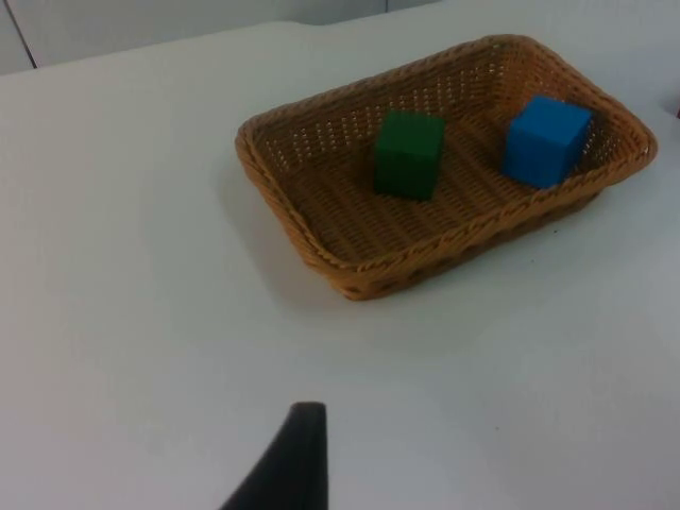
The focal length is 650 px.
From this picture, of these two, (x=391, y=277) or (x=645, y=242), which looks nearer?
(x=391, y=277)

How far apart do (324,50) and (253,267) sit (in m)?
0.304

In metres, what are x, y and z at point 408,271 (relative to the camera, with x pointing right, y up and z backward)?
(0.042, -0.003, -0.431)

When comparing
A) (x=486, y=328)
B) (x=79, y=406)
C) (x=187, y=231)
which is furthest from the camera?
(x=187, y=231)

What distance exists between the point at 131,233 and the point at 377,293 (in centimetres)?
21.3

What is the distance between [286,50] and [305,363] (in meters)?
0.391

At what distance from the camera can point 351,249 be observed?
0.504m

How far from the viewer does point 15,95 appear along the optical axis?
0.663 metres

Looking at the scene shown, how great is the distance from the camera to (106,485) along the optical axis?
15.87 inches

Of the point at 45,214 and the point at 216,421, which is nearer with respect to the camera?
the point at 216,421

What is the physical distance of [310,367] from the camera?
45.2cm

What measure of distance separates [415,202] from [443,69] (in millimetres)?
130

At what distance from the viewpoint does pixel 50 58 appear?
0.691 meters

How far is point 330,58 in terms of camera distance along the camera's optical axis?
0.690m

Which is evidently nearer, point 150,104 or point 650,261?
point 650,261

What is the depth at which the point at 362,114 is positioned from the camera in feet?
1.841

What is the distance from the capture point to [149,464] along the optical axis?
16.17 inches

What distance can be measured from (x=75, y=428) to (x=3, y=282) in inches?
5.95

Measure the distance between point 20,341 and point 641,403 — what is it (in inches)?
16.92

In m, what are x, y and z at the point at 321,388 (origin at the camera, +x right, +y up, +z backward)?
(-0.016, -0.082, -0.442)

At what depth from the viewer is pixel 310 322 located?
0.477 meters

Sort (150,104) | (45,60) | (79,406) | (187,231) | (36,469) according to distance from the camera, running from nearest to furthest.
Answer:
(36,469) < (79,406) < (187,231) < (150,104) < (45,60)

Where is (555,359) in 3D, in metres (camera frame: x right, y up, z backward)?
(0.145, -0.064, -0.452)
